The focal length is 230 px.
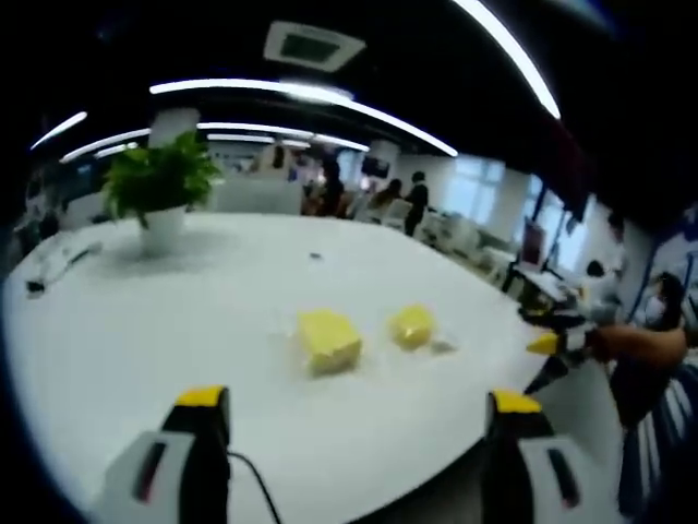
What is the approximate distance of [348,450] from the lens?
0.627ft

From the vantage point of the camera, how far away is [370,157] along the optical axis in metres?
3.263

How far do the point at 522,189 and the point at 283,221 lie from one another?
4604 millimetres

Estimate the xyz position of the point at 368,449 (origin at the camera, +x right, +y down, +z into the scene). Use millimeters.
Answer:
(10, 173, 196)

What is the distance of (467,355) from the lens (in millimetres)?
384

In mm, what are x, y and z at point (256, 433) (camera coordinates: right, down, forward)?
(-103, 151, 180)

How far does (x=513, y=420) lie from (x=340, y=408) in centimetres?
21.0

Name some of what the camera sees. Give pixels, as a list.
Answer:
- large white round-edged table [131, 328]
- white pot [163, 234]

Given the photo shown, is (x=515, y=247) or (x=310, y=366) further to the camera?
(x=515, y=247)

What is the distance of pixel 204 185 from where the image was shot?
18.73 inches

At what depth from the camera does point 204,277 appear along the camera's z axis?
1.328 ft

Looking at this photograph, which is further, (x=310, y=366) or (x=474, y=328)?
(x=474, y=328)

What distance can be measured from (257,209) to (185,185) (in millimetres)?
707

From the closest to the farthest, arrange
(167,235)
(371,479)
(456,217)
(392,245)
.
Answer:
1. (371,479)
2. (167,235)
3. (392,245)
4. (456,217)

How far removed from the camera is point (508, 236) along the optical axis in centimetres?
371.9

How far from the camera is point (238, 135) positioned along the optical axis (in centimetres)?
394.8

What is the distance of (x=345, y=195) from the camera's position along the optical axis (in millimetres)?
2191

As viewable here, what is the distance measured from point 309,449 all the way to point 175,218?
0.589 metres
